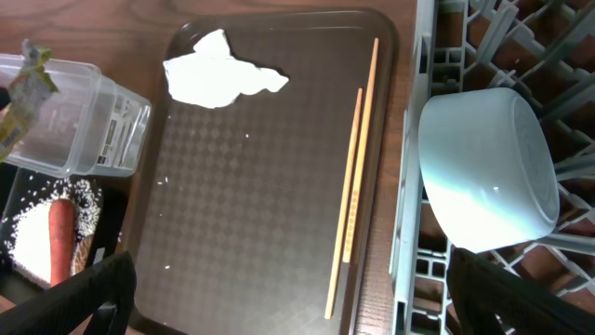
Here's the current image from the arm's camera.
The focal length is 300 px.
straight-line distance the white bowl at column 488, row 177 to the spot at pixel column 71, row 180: 53.4 centimetres
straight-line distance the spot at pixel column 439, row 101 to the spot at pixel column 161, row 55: 39.2 centimetres
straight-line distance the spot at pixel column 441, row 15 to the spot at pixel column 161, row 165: 37.6 centimetres
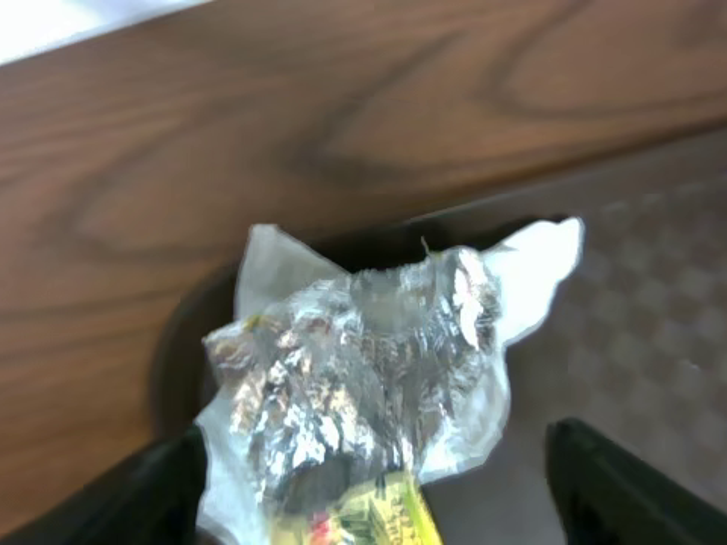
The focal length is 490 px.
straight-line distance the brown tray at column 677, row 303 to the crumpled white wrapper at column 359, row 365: 12.9 centimetres
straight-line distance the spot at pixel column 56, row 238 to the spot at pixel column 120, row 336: 5.6 centimetres
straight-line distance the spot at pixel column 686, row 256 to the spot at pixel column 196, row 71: 23.3 centimetres
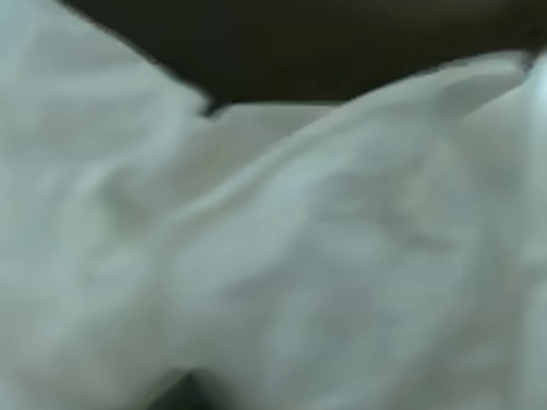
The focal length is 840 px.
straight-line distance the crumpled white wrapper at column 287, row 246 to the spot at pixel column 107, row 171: 2.6 centimetres
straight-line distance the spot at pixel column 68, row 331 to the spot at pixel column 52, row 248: 1.0 centimetres
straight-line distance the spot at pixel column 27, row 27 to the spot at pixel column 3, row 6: 0.4 centimetres
